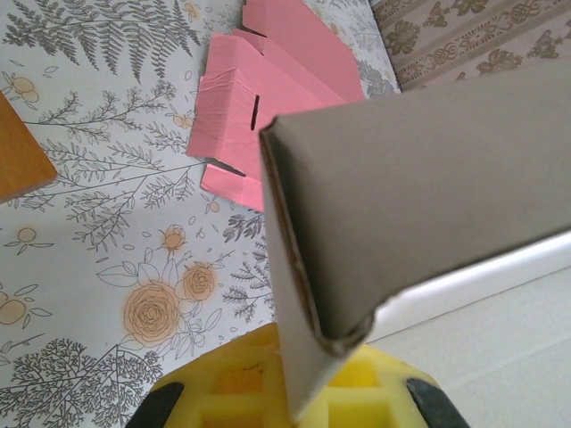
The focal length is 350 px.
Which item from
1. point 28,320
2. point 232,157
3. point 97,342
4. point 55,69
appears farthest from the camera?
point 232,157

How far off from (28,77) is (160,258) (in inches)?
5.58

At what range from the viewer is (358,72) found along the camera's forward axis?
52.9 cm

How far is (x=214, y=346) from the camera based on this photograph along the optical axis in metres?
0.26

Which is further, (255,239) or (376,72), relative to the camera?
(376,72)

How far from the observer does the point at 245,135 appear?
0.31 metres

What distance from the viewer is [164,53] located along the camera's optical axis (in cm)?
29.6

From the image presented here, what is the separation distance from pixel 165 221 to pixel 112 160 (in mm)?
56

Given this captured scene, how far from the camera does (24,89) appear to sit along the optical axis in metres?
0.21

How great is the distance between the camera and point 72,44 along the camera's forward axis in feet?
0.79

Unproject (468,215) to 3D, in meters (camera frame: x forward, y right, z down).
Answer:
(0.048, 0.025, 0.000)

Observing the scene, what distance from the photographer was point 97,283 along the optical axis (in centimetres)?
21.7

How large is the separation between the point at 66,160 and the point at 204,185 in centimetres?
10.1

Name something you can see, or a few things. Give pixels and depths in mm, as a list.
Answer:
- pink box (268, 80): 343 mm
- paper box (419, 188): 51 mm

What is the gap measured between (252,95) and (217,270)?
16.3cm

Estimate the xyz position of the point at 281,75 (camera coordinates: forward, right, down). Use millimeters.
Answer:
(360, -7, -145)

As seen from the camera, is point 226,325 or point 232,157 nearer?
point 226,325

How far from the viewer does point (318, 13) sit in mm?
517
